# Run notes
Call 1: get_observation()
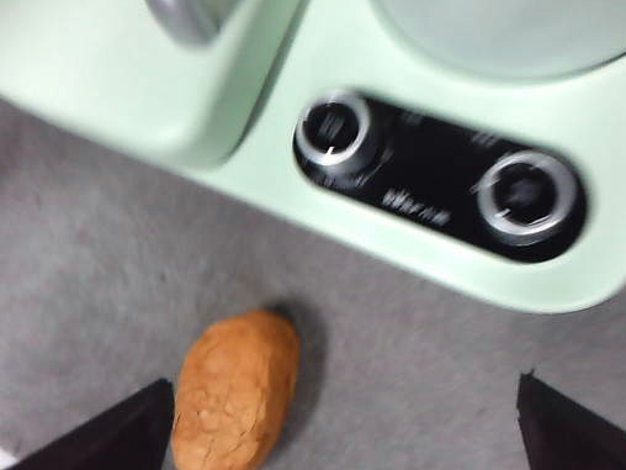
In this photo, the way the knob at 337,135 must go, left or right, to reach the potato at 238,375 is left.
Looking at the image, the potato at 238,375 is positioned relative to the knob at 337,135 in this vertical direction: down.
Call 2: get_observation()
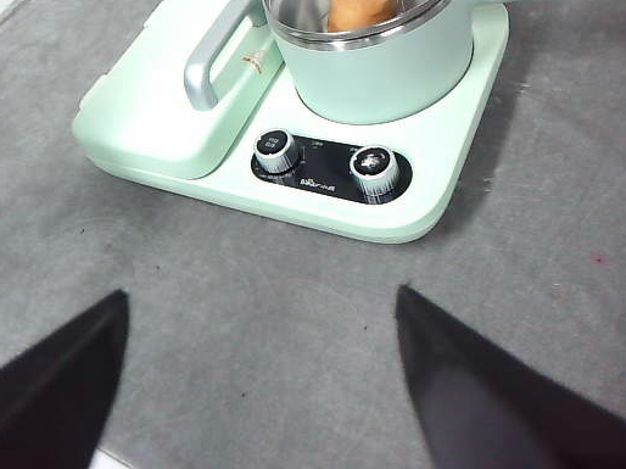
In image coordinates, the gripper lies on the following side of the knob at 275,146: left.
